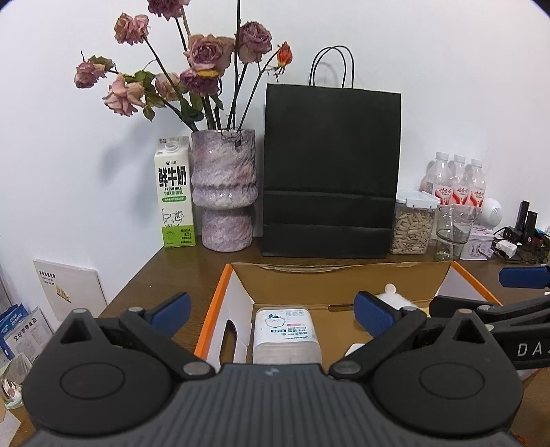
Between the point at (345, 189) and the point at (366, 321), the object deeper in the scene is the point at (345, 189).
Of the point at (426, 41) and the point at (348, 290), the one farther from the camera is the point at (426, 41).
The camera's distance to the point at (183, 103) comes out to 16.0 inches.
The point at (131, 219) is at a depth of 24.8 inches.
